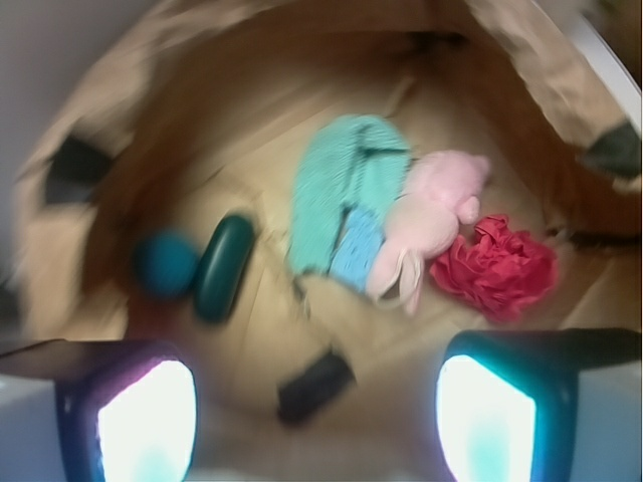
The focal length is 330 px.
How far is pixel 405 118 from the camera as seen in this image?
0.681 feet

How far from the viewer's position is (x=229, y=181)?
0.221 metres

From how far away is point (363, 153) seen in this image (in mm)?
200

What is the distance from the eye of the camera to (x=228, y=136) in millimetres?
221

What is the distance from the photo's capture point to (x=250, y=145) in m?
0.221

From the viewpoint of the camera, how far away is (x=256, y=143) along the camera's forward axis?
0.726ft

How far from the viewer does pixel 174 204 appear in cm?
22.1

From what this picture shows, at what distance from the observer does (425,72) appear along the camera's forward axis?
0.208 meters

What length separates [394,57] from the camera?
0.694ft
